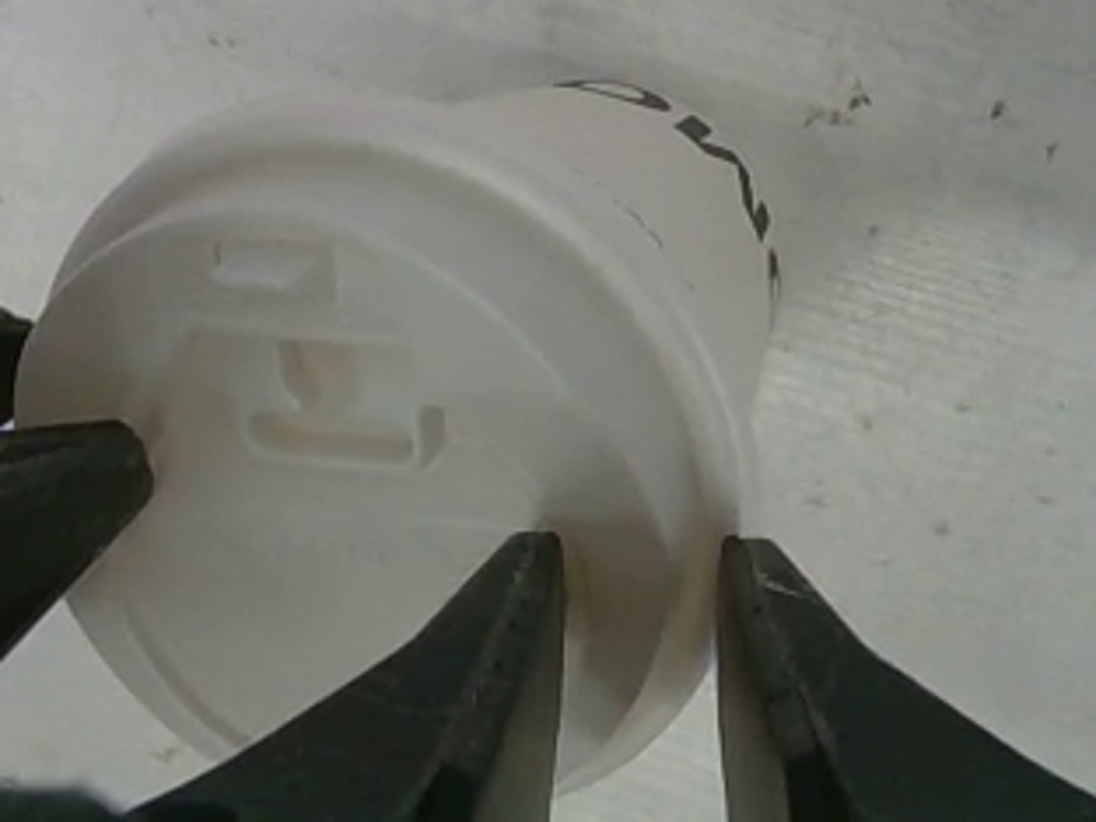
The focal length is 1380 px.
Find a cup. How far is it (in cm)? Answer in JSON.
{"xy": [400, 334], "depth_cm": 13.9}
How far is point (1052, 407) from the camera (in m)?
0.250
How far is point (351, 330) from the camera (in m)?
0.140
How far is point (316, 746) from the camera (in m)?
0.086
